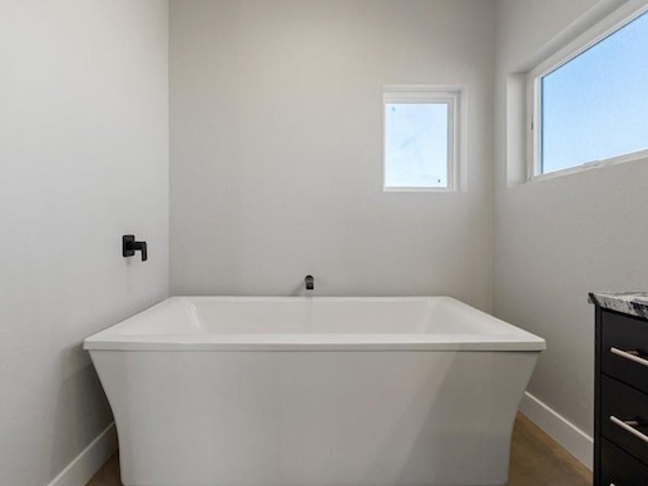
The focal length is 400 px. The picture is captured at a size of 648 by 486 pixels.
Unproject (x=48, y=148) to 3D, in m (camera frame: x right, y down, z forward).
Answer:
(-1.05, -0.36, 1.49)

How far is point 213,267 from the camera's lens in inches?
108

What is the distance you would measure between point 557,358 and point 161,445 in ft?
6.29

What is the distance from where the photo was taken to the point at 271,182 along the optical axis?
272cm

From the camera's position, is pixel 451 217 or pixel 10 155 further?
pixel 451 217

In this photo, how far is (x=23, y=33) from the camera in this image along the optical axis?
53.2 inches

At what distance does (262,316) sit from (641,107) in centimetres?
215

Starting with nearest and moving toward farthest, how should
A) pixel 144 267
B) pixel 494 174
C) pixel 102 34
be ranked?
pixel 102 34 → pixel 144 267 → pixel 494 174

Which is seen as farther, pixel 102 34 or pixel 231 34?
pixel 231 34

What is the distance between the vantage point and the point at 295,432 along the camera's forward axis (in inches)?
63.9

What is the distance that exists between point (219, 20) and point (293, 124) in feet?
2.81

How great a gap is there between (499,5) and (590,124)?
1175mm

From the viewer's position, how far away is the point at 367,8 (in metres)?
2.71

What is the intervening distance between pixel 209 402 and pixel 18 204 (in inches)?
39.4

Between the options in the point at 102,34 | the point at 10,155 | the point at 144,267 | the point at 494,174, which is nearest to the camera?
the point at 10,155

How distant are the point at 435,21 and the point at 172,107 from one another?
6.08ft

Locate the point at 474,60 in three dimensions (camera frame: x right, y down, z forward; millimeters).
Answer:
(1003, -1222, 2752)

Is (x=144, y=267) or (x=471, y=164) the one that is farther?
(x=471, y=164)

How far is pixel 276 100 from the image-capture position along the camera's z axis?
2.70 meters

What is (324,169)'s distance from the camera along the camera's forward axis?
8.95 ft

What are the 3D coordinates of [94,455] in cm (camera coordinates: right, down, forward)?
(-105, 97, 180)

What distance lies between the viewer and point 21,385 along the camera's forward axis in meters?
1.35

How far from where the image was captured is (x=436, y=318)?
2.45m
